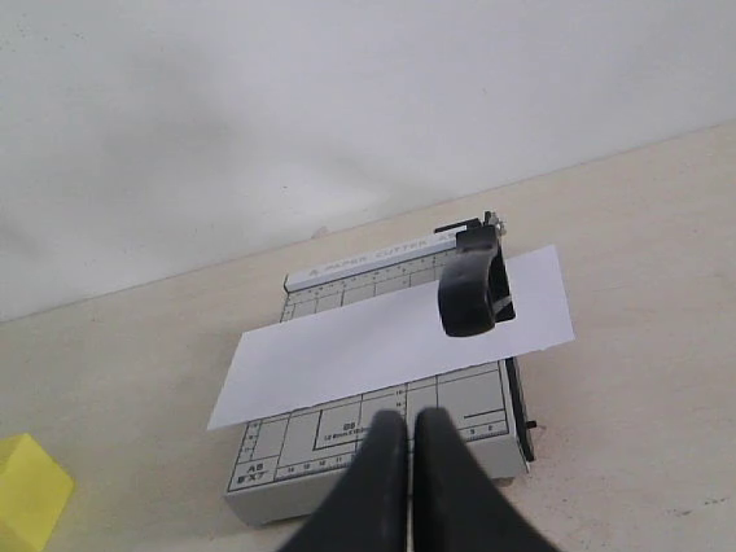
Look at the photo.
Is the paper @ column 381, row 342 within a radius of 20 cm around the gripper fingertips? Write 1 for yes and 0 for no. 0
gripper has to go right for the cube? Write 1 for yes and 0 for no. 0
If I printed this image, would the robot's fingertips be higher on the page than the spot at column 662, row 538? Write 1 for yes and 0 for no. 1
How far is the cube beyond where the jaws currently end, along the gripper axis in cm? ~27.5 cm
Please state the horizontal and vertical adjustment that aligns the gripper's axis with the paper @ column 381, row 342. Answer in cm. left by 1.8 cm / down by 12.2 cm
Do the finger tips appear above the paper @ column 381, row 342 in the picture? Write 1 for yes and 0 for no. 0
